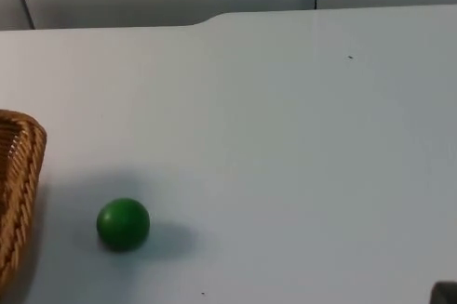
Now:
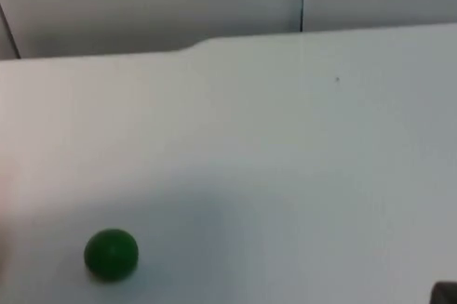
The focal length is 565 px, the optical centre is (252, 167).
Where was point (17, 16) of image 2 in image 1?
out of view
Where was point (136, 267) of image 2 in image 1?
[147, 237]
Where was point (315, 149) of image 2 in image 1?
[326, 126]
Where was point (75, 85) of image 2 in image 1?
[89, 57]
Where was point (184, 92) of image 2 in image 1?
[197, 67]
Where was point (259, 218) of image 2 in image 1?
[269, 193]
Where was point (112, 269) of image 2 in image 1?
[124, 238]
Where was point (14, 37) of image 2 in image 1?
[29, 8]
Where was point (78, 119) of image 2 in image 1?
[92, 92]
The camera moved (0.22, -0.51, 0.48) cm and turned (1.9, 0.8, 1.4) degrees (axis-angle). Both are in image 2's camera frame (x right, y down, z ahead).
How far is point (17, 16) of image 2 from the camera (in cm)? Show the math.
Same point in image 1: out of view, so can't triangulate
Depth ~ 77.0 cm
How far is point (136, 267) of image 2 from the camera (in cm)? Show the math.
Same point in image 1: (147, 237)
Lens distortion: small
Without the rotation = (147, 237) rotated by (-1.9, -0.8, -1.4) degrees = (140, 259)
Parallax in y = 259 - 267 = -8 px, too small to triangulate
Depth ~ 48.2 cm
